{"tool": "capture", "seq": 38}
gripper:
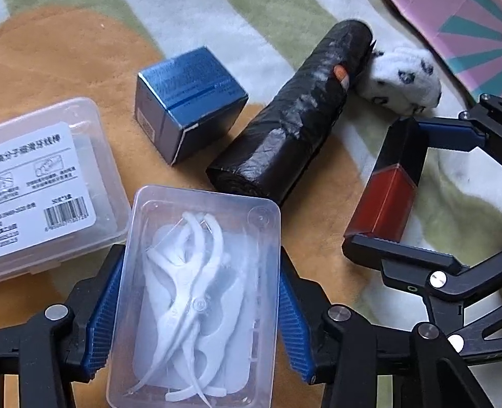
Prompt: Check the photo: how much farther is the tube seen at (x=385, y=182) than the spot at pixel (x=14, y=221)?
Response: around 6.3 cm

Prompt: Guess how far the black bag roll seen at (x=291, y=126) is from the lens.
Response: around 13.6 cm

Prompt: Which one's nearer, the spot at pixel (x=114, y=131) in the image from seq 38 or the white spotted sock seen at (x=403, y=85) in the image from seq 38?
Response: the spot at pixel (x=114, y=131) in the image from seq 38

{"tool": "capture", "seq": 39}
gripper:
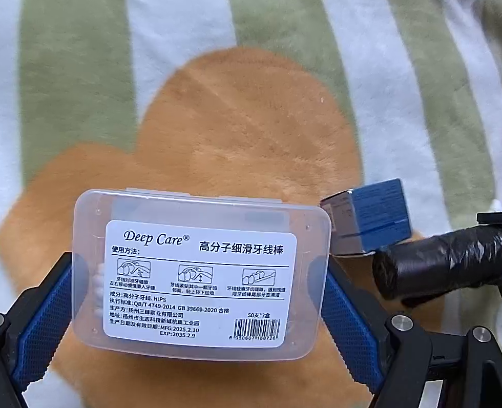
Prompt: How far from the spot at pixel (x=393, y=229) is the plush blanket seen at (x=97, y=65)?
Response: around 18.7 cm

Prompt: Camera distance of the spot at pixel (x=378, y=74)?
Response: around 19.3 cm

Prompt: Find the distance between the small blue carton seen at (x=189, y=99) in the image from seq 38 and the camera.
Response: around 12.0 cm

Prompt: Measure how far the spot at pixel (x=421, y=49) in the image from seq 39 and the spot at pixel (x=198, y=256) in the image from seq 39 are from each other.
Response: around 23.0 cm

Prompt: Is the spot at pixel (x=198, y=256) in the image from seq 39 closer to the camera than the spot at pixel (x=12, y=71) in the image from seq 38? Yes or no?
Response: yes

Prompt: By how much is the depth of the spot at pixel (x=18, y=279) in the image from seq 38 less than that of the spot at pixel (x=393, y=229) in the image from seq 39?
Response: 5.6 cm

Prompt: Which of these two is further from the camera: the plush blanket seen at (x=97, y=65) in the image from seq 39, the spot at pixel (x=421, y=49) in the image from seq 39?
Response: the spot at pixel (x=421, y=49) in the image from seq 39

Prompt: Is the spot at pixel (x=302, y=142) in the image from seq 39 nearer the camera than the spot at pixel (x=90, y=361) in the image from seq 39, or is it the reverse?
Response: the spot at pixel (x=90, y=361) in the image from seq 39

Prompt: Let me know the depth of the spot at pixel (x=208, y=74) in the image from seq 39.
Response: around 16.8 cm

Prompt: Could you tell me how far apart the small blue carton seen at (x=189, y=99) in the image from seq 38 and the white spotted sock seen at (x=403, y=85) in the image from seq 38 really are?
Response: around 14.1 cm

